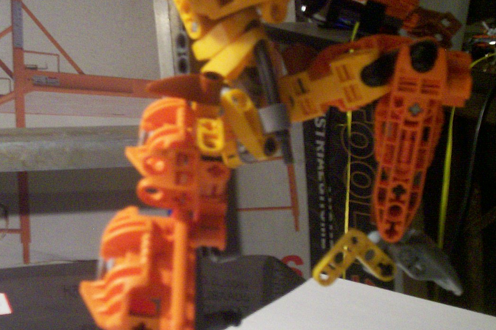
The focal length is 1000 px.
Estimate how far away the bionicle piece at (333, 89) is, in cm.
35.6
